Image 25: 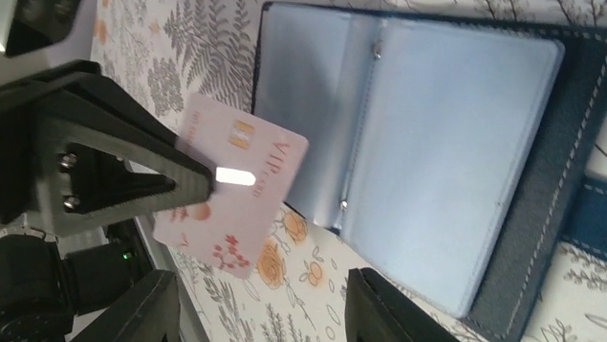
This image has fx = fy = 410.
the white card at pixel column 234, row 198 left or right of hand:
left
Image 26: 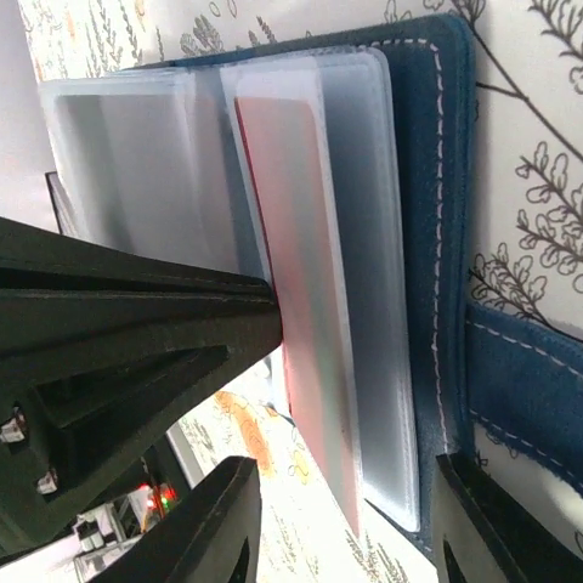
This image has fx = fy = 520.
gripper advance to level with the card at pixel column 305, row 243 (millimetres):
25
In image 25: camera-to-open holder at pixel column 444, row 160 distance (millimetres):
141
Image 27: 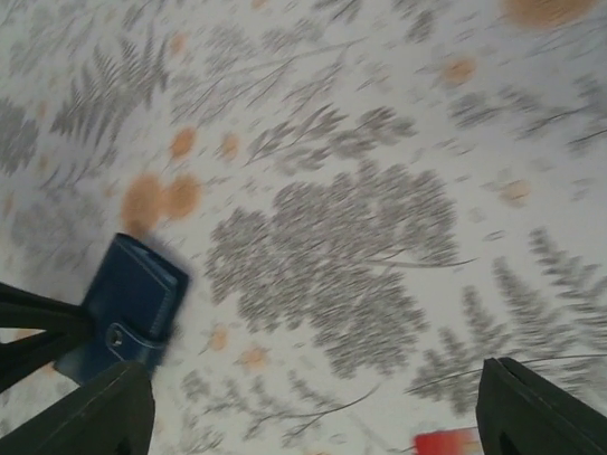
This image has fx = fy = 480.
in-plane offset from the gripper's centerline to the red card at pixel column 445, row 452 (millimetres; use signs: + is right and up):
[53, -106]
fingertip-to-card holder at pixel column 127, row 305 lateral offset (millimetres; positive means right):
-124
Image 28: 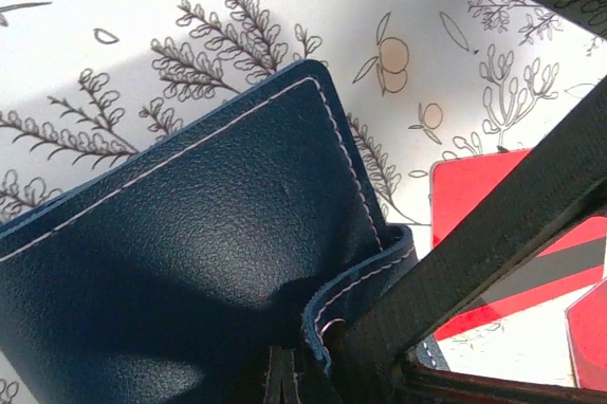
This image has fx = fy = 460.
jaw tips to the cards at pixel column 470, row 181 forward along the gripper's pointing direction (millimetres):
52
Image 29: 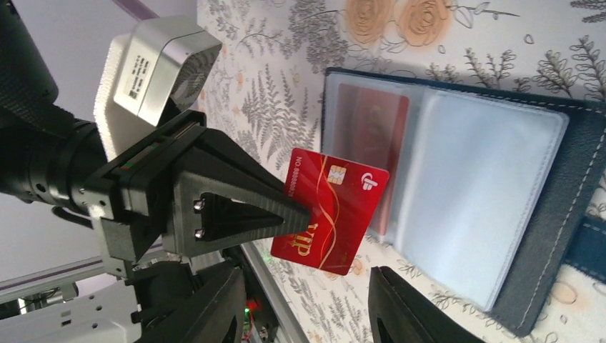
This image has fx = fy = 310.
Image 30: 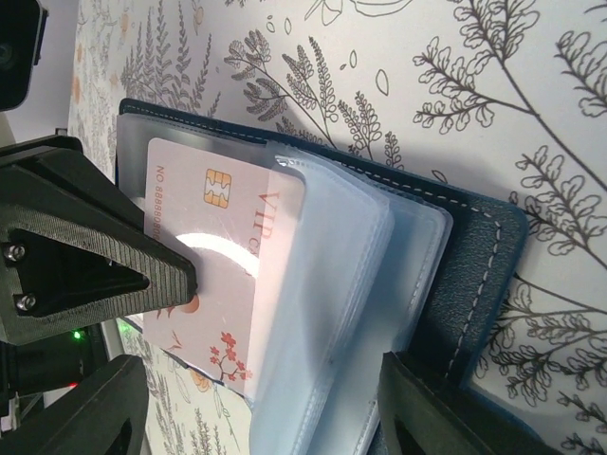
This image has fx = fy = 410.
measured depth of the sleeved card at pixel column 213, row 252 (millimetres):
136
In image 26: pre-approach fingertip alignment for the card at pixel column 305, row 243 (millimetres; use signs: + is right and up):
[-10, 37]
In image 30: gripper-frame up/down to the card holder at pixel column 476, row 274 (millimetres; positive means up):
29
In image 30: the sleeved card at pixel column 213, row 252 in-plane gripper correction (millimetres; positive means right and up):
[-19, 7]
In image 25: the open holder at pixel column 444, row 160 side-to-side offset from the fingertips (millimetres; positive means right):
61
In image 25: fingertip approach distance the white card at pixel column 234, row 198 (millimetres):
87
